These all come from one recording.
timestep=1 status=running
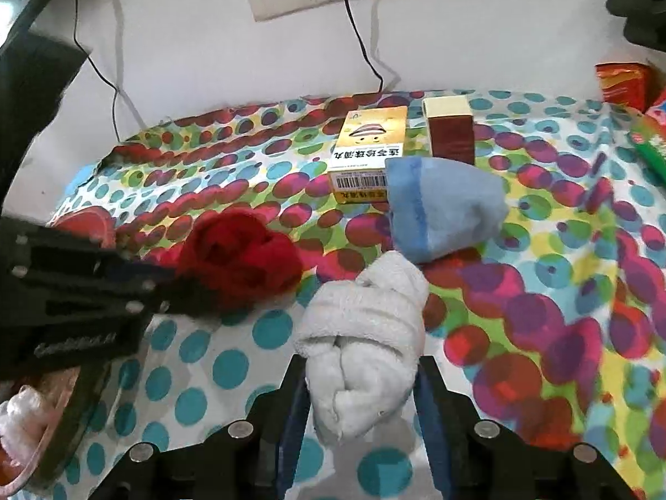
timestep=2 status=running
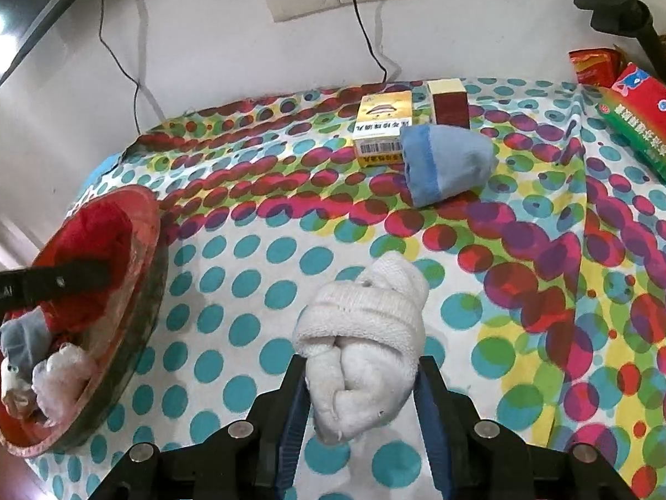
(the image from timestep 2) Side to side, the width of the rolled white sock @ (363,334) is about 4.0 cm.
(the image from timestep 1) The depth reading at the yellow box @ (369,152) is 21.9 cm.
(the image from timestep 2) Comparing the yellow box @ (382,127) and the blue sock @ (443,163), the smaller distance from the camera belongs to the blue sock.
